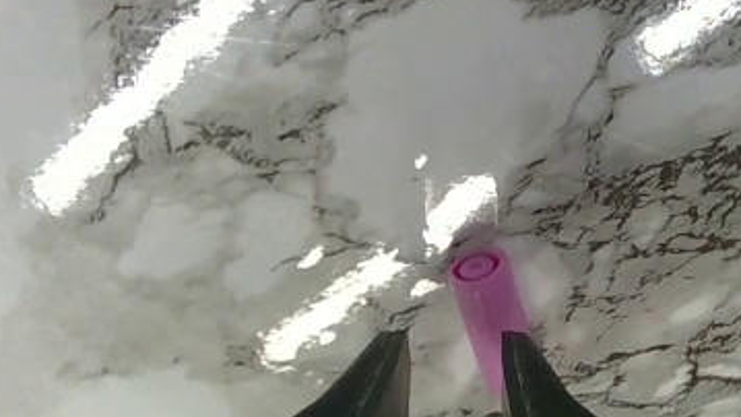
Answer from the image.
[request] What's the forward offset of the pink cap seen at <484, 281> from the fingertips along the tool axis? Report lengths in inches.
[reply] 0.7 in
